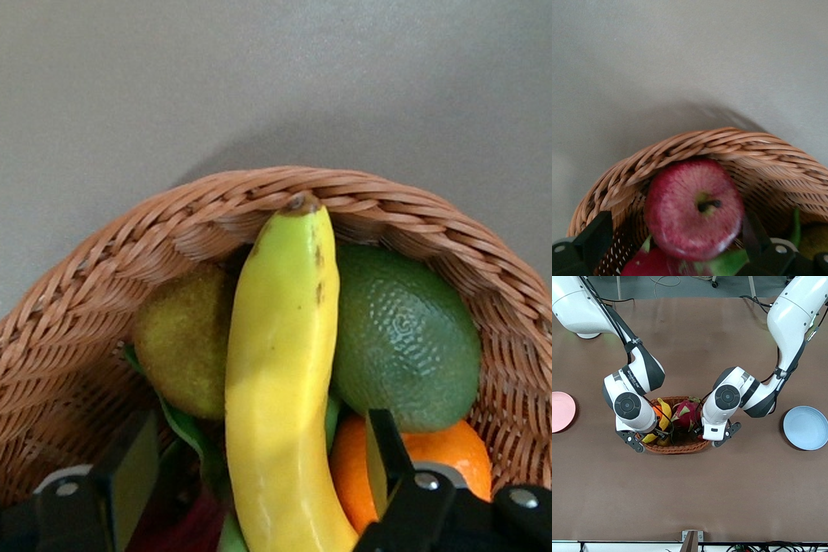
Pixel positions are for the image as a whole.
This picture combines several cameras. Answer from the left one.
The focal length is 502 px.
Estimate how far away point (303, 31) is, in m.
0.229
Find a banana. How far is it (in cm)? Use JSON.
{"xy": [285, 375], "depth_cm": 16.7}
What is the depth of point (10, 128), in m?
0.233
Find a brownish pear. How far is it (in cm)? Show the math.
Location: (187, 343)
Opposite edges: (175, 406), (187, 271)
Size in pixels = √((187 − 175)² + (406 − 271)²) = 136 px
Actual size ≈ 5.5 cm
Depth = focal length × actual size / size in pixels = 502 × 5.5 / 136 = 20.3 cm
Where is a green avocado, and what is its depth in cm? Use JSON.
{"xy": [400, 338], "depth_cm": 18.1}
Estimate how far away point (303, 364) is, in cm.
16.7
